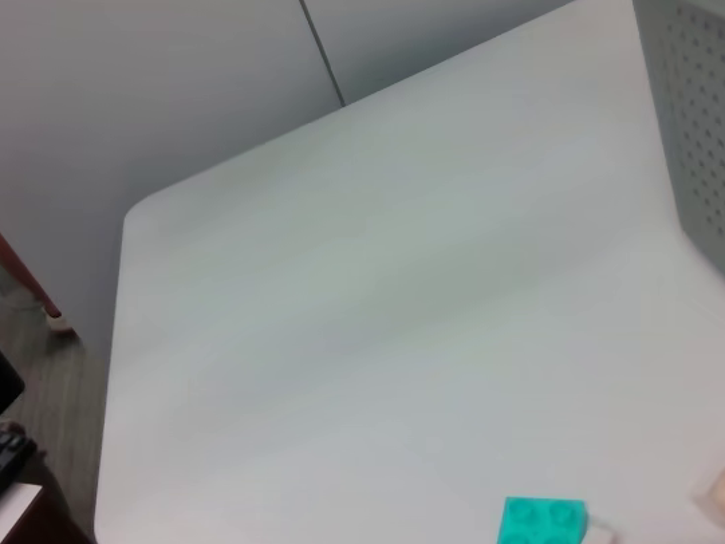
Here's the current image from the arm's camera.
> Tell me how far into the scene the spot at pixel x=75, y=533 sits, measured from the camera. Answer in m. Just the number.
0.842
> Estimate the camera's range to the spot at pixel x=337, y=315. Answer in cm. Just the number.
49.0
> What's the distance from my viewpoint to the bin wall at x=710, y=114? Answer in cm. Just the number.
32.8
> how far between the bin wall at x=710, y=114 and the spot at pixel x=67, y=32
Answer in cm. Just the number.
57.9
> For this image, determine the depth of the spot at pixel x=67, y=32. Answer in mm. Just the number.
721
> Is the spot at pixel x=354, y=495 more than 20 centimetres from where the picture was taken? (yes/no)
yes
